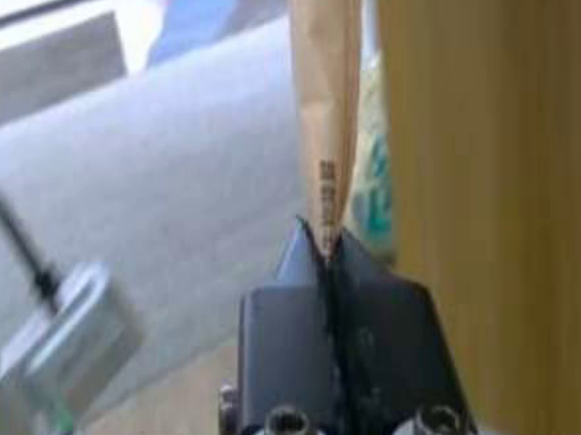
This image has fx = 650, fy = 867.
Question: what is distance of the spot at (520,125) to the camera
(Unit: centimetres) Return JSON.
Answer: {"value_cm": 46.3}

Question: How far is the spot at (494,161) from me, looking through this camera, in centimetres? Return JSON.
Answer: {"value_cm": 45.4}

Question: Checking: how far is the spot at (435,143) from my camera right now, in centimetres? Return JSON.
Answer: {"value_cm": 41.7}

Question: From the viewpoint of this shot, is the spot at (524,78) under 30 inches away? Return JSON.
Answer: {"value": true}

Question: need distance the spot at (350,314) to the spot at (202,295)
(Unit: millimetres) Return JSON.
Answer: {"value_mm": 977}

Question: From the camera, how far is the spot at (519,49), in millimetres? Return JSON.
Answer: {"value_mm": 445}

